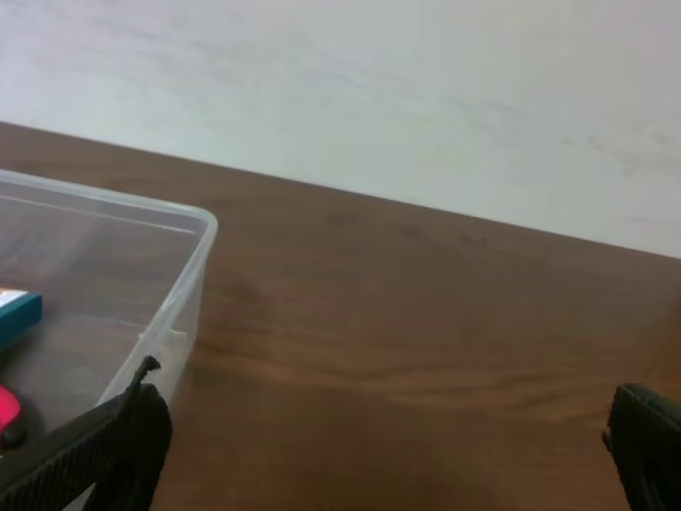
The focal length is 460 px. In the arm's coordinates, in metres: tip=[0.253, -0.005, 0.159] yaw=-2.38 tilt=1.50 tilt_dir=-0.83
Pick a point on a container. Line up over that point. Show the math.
Container: at (102, 249)
Where the gripper would land: below the image
Offset right in the image ≈ -0.169 m
Offset up in the image ≈ 0.195 m
Image right, in the arm's axes = (cos(yaw), sin(yaw)) = (cos(-2.38), sin(-2.38)) = (-0.724, -0.690)
Image up, in the arm's axes = (-sin(yaw), cos(yaw)) = (0.690, -0.724)
Move = offset right × image right + offset up × image up = -0.169 × (-0.724, -0.690) + 0.195 × (0.690, -0.724) = (0.257, -0.025) m
Target = tip + move = (0.253, -0.005) + (0.257, -0.025) = (0.510, -0.030) m
Distance to move = √(0.257² + (-0.025)²) = 0.258 m
Lined up to begin with (within 0.02 m)? 0.258 ≥ 0.02, so no
